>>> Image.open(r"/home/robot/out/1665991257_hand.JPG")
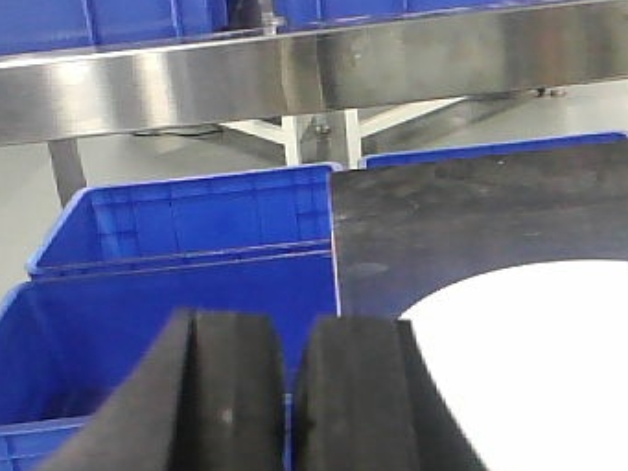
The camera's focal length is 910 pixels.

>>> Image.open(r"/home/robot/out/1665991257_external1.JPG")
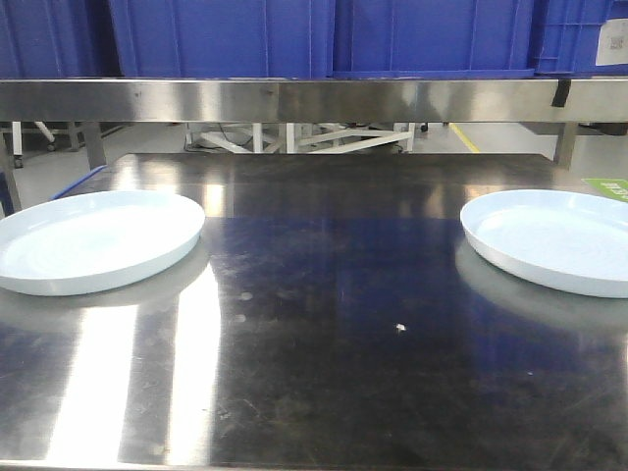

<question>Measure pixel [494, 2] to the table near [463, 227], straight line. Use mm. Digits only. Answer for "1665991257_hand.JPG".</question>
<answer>222</answer>
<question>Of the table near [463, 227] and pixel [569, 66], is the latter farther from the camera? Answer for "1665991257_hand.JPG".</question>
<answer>yep</answer>
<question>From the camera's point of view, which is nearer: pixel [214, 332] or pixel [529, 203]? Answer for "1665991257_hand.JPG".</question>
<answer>pixel [214, 332]</answer>
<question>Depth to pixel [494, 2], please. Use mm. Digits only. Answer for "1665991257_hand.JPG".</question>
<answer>690</answer>
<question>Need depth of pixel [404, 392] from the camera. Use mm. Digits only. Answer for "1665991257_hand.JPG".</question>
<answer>97</answer>
